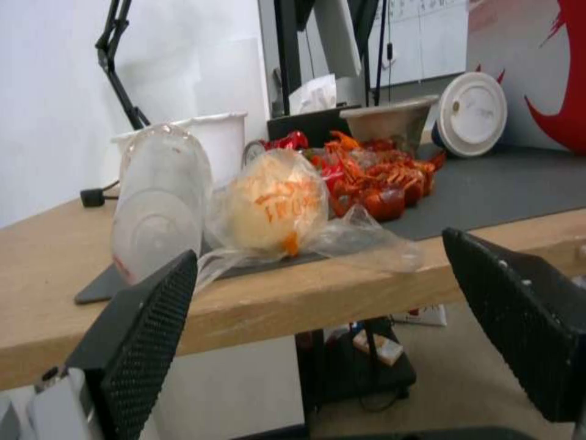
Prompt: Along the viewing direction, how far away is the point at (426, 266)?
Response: 189 millimetres.

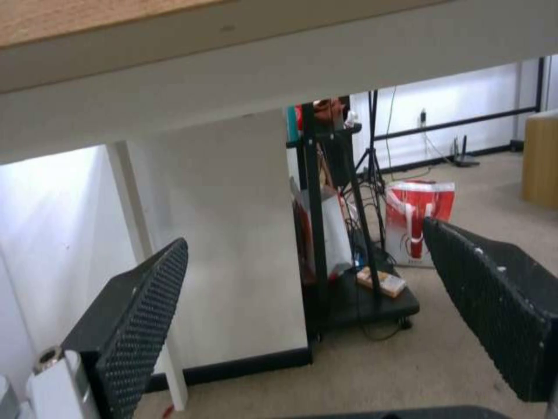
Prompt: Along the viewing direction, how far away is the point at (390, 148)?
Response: 2982 millimetres.

